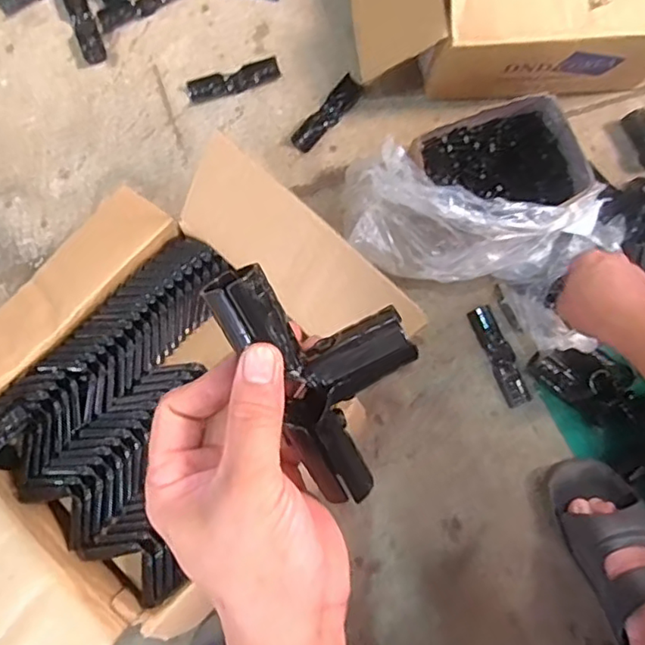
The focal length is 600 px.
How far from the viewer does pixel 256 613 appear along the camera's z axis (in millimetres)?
256

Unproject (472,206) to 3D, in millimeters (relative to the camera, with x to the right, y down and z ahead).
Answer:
(165, -129, 659)

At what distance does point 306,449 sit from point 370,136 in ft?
1.967

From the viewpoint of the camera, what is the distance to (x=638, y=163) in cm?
79.5

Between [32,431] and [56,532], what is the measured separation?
4.14 inches

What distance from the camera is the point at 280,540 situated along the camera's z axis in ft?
0.837

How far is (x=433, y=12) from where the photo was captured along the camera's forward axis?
2.323ft

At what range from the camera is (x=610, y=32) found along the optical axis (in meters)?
0.688

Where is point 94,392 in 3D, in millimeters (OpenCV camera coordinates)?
(-238, 72, 630)

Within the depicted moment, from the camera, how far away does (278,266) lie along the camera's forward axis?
1.959 ft

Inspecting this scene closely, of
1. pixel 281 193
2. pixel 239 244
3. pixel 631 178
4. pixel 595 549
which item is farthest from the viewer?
pixel 631 178

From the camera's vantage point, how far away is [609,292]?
57.2 cm

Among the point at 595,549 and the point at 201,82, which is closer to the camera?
the point at 595,549

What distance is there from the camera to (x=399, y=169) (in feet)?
2.287

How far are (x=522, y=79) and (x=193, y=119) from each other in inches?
17.13

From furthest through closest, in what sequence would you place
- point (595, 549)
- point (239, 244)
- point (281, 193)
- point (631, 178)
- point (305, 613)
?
point (631, 178), point (595, 549), point (239, 244), point (281, 193), point (305, 613)

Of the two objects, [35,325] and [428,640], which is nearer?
[35,325]

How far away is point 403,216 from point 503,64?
0.250 meters

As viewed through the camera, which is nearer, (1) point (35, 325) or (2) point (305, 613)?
(2) point (305, 613)

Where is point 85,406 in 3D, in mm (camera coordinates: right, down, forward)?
(-246, 86, 627)

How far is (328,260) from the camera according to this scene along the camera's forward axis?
555mm

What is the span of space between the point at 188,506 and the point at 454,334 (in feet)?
1.770

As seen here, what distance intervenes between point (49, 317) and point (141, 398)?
0.132 m
